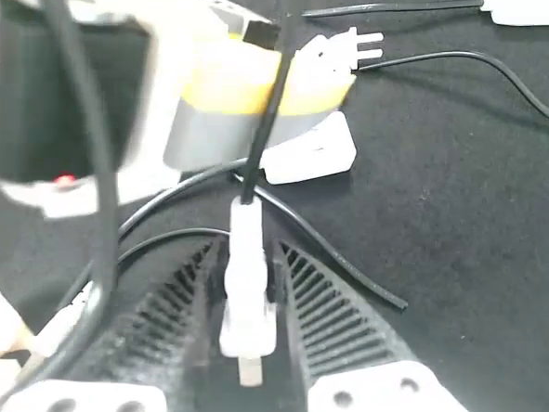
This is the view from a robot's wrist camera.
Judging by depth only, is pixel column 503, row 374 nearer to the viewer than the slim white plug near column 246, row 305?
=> nope
